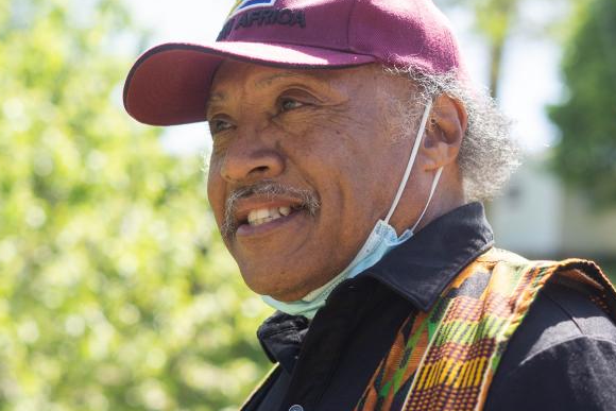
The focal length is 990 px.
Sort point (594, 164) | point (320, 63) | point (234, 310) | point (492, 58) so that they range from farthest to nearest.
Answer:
1. point (594, 164)
2. point (492, 58)
3. point (234, 310)
4. point (320, 63)

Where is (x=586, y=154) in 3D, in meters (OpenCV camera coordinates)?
(6.73, -1.23, 23.81)

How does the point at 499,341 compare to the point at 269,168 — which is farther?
the point at 269,168

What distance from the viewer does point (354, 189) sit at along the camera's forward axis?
1.84 meters

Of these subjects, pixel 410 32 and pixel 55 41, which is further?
pixel 55 41

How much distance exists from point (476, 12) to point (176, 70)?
7618mm

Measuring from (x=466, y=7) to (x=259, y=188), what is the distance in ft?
25.6

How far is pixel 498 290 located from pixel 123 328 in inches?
154

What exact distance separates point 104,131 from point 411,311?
11.8 ft

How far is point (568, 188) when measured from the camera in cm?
2613

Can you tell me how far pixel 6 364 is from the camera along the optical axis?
4508mm

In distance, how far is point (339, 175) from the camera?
1.84 meters

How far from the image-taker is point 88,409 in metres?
5.16

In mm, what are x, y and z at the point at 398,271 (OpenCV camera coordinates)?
(152, 110, 1655)

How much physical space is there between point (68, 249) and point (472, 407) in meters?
3.57

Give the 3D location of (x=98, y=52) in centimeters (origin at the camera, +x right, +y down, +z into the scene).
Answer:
(-113, -82, 540)

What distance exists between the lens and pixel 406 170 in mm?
1873

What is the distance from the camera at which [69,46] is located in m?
5.41

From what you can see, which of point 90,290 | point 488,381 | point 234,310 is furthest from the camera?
point 234,310

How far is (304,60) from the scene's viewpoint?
5.76 ft

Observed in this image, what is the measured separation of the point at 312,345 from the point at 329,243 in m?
0.22

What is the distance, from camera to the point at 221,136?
6.81 ft
